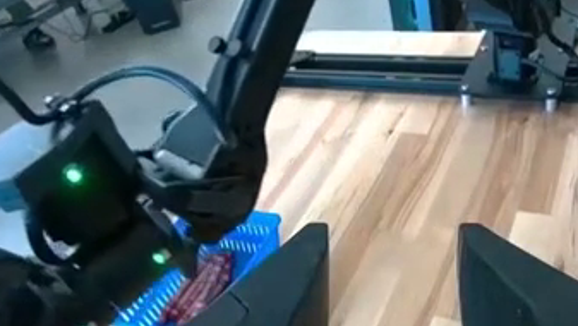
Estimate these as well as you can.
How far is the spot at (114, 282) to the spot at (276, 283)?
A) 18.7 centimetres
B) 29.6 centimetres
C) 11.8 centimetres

B) 29.6 centimetres

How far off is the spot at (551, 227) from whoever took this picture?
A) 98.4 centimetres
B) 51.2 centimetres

B) 51.2 centimetres

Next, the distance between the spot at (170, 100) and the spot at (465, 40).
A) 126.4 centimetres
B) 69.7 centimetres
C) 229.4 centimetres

C) 229.4 centimetres

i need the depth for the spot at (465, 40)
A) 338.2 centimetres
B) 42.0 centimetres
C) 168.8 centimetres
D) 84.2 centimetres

D) 84.2 centimetres

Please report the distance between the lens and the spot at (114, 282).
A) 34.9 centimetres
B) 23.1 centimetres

A) 34.9 centimetres

